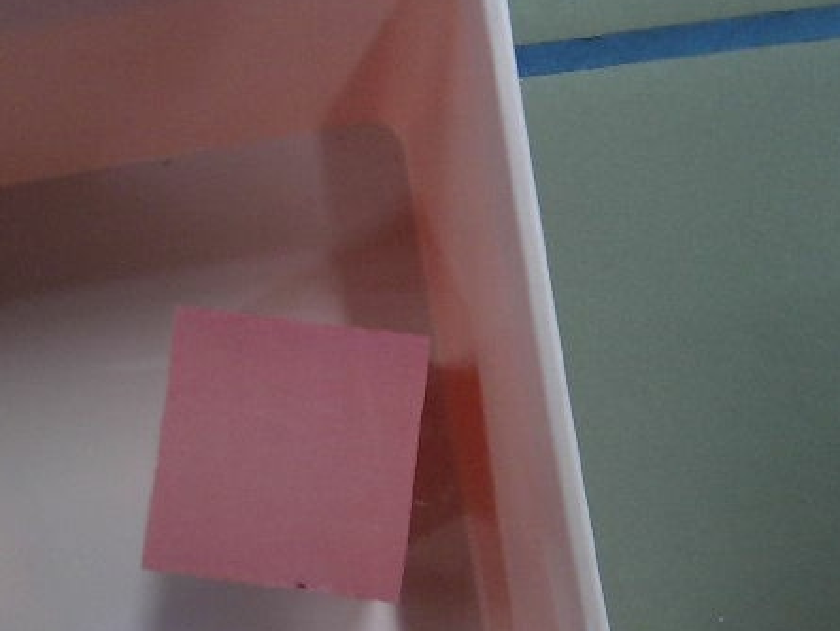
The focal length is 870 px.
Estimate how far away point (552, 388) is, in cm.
16.3
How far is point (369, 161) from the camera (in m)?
0.263
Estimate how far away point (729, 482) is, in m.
0.262
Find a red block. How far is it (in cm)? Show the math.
Pixel: (289, 424)
Edge pixels: (270, 584), (305, 323)
Span in the image = √((305 − 270)² + (584 − 323)²) = 263 px
True span ≈ 6.1 cm
Depth = focal length × true span ÷ span in the image = 870 × 6.1 ÷ 263 = 20.2 cm
